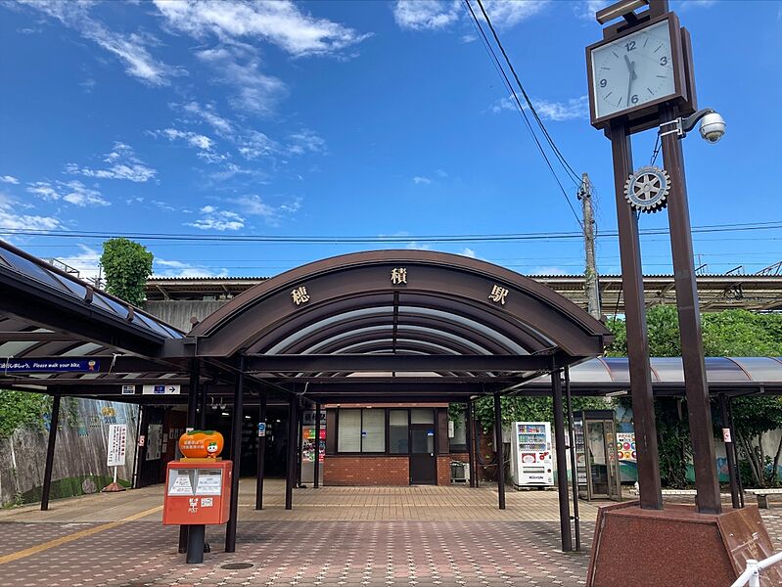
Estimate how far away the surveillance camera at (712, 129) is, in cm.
583.6
